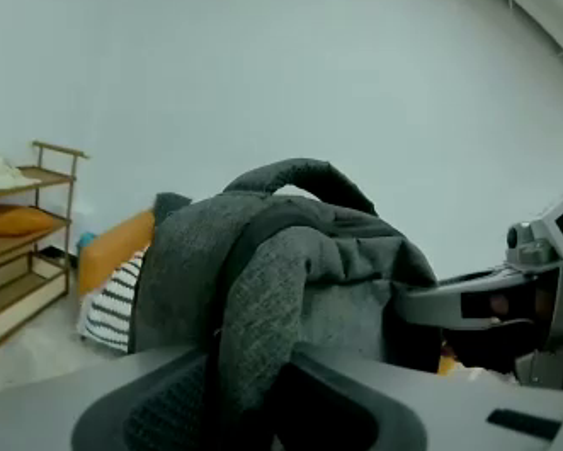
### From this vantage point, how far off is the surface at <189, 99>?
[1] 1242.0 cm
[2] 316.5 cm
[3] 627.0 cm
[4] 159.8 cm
[4]

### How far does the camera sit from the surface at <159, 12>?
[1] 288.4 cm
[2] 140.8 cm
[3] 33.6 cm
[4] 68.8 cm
[2]

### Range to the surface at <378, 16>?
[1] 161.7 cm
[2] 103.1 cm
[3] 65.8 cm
[1]

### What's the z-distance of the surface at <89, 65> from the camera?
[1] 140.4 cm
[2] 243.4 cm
[1]

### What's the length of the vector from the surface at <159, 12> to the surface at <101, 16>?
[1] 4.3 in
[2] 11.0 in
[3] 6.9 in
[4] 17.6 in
[4]

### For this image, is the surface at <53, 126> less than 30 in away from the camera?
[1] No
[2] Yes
[1]

